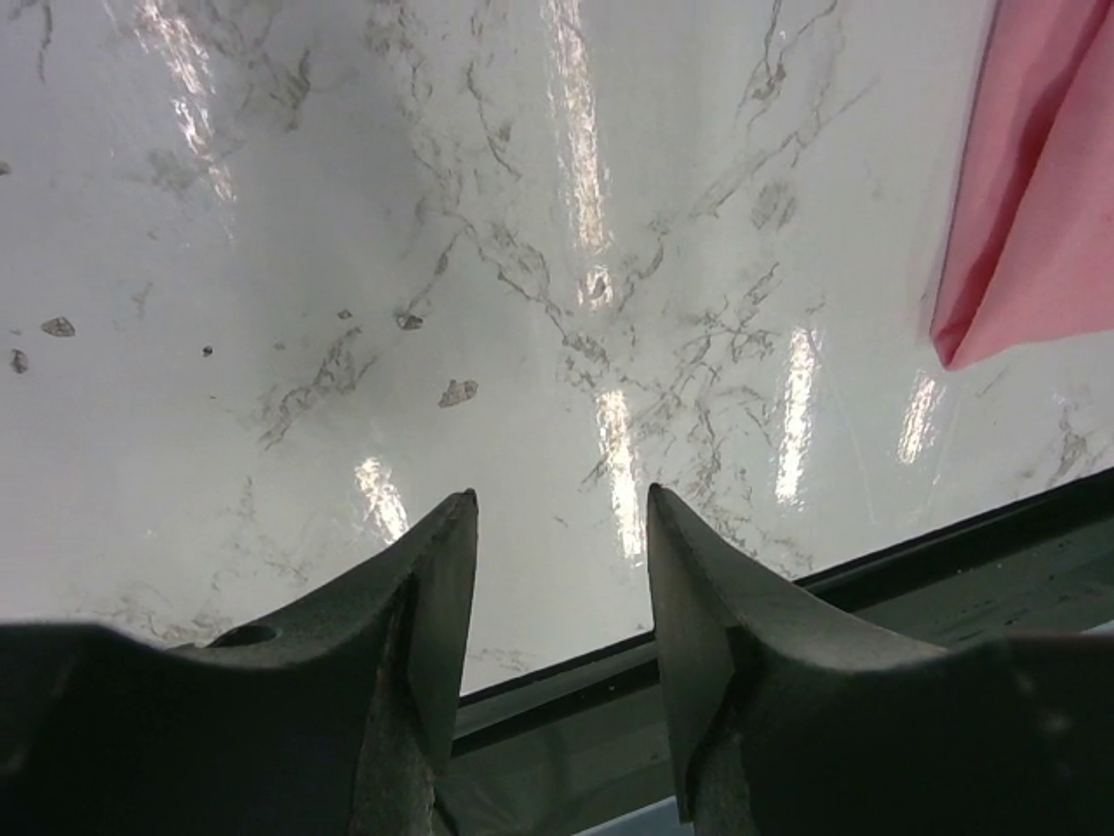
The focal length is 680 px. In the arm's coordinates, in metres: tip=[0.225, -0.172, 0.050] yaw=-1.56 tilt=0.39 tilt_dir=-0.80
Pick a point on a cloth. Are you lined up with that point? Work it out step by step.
Cloth: at (1031, 244)
Spot straight below the gripper: (513, 398)
Gap right in the image ≈ 0.144 m
Gap up in the image ≈ 0.032 m
Image right, in the arm's axes = (cos(yaw), sin(yaw)) = (cos(-1.56), sin(-1.56)) = (0.011, -1.000)
Image up, in the arm's axes = (-sin(yaw), cos(yaw)) = (1.000, 0.011)
Move = gap right × image right + gap up × image up = 0.144 × (0.011, -1.000) + 0.032 × (1.000, 0.011) = (0.034, -0.144) m
Target = tip + move = (0.225, -0.172) + (0.034, -0.144) = (0.259, -0.316) m
Length of the move = √(0.034² + (-0.144)²) = 0.148 m
Lined up (within 0.02 m)? 0.148 ≥ 0.02, so no
